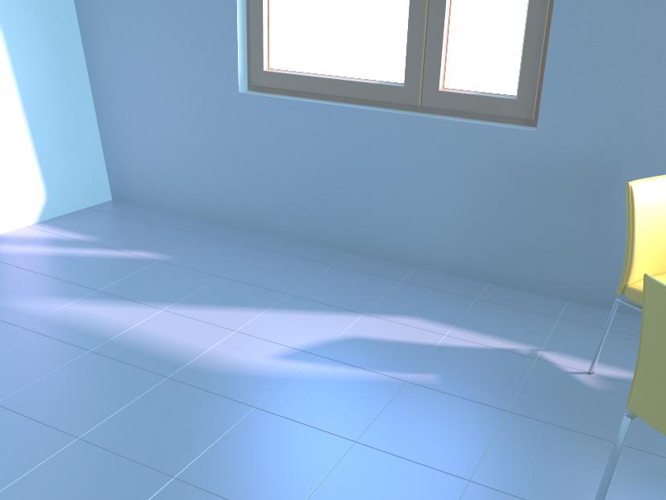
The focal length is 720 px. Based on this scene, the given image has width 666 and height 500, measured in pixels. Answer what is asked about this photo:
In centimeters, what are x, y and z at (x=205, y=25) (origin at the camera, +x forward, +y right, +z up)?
(353, -62, 110)

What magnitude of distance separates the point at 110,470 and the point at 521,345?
1524mm

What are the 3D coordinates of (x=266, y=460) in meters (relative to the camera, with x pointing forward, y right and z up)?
(2.02, -0.19, -0.59)

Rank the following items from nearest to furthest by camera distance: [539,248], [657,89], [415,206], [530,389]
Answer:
[530,389]
[657,89]
[539,248]
[415,206]

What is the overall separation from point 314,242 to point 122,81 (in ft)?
4.54

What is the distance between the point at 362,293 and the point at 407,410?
2.94ft

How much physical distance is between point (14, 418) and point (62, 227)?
1.74 m

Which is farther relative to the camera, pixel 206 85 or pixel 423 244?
pixel 206 85

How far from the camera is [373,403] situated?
2.30m

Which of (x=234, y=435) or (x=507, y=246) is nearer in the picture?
(x=234, y=435)

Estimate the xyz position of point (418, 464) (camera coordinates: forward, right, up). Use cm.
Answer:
(201, 24, -61)

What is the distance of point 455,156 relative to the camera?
3.11 metres

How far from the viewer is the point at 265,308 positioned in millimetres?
2924

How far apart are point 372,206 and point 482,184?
556 millimetres

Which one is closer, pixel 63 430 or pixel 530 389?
pixel 63 430

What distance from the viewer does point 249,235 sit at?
3724mm

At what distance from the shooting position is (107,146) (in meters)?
4.09

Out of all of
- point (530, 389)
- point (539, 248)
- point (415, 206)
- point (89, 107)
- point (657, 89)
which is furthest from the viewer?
point (89, 107)

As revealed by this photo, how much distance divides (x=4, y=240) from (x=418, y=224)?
202 cm

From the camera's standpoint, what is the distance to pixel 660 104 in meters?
2.66

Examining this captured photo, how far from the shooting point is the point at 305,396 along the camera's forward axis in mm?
2327

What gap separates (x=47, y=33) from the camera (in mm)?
3750

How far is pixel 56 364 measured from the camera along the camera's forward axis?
2.48 m
